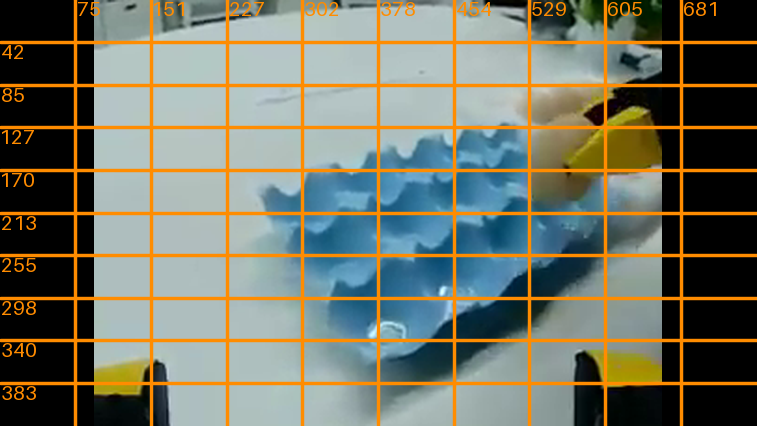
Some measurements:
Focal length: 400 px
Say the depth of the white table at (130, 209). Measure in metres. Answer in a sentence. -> Seen from the camera, the white table at (130, 209) lies at a depth of 0.277m.
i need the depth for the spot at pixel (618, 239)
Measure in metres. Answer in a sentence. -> From where the picture was taken, the spot at pixel (618, 239) is about 0.271m away.
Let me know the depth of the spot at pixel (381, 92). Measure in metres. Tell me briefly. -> The camera depth at the spot at pixel (381, 92) is 0.483m.
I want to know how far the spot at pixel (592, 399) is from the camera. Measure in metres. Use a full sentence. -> The distance from the camera to the spot at pixel (592, 399) comes out to 0.082m.
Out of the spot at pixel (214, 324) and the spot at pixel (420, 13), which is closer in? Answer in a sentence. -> The spot at pixel (214, 324) and the spot at pixel (420, 13) differ in depth, and the closer of them is the spot at pixel (214, 324).
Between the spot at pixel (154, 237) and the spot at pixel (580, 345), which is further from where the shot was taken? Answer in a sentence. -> Checking the spot at pixel (580, 345) against the spot at pixel (154, 237), the farther from the camera turns out to be the spot at pixel (154, 237).
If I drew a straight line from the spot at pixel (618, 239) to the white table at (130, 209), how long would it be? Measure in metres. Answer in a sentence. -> The spot at pixel (618, 239) and the white table at (130, 209) are 0.392m apart.
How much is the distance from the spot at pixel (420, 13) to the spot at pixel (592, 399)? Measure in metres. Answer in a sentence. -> The distance separating the spot at pixel (420, 13) and the spot at pixel (592, 399) is roughly 1.088m.
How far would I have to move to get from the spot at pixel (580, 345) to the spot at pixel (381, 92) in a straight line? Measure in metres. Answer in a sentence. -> The straight-line distance between the spot at pixel (580, 345) and the spot at pixel (381, 92) is 0.383m.
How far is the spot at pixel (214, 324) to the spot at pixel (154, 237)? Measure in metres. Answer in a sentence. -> The 3D distance between the spot at pixel (214, 324) and the spot at pixel (154, 237) comes to 0.098m.
